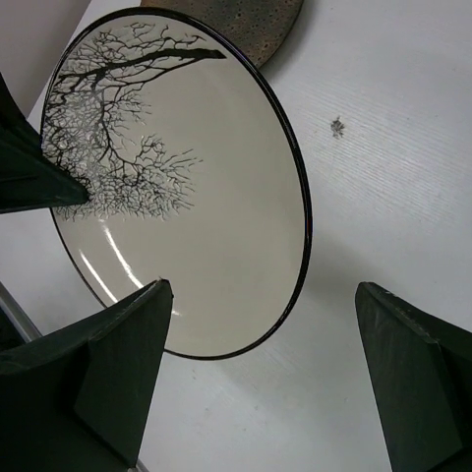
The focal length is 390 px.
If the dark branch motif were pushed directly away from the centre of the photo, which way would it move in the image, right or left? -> left
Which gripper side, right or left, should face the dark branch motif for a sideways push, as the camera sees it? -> left
